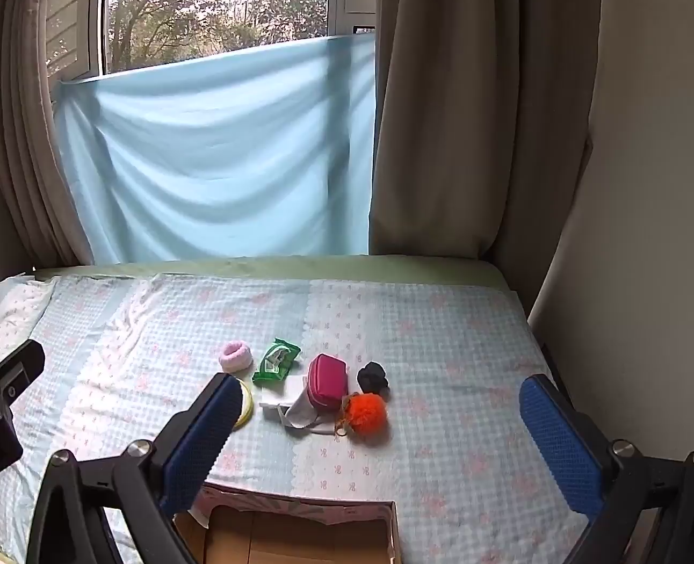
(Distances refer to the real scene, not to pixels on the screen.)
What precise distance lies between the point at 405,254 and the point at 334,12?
774 mm

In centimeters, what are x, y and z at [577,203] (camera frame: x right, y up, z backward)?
(62.1, 21.7, -71.9)

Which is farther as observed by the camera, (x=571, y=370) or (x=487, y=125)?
(x=571, y=370)

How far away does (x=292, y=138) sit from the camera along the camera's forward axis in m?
0.949

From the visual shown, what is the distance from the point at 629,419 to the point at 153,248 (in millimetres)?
1647

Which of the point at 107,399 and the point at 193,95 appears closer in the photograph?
the point at 107,399

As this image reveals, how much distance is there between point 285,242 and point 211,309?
0.462 m

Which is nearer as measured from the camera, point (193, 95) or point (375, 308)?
point (375, 308)

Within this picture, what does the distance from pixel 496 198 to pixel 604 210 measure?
11.76 inches

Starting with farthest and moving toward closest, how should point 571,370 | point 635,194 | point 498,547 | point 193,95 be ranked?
1. point 193,95
2. point 571,370
3. point 635,194
4. point 498,547

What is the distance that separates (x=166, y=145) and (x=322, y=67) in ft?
1.892

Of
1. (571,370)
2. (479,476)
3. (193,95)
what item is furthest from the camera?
(193,95)

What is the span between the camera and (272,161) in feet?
3.263

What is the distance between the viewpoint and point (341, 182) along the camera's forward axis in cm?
104.7

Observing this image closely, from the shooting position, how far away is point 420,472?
1.567 feet

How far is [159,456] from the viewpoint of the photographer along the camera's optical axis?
0.068 m

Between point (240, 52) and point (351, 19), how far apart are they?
0.339m

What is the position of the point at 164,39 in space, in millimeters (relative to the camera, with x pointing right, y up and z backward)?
(-614, 772, -723)

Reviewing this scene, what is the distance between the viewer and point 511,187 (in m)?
0.795

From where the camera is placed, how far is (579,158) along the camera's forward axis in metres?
0.662

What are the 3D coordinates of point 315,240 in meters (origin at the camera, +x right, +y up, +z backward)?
(-0.116, 0.147, -1.182)

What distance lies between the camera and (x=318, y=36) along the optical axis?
30.30 inches

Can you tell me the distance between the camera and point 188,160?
97.6 cm
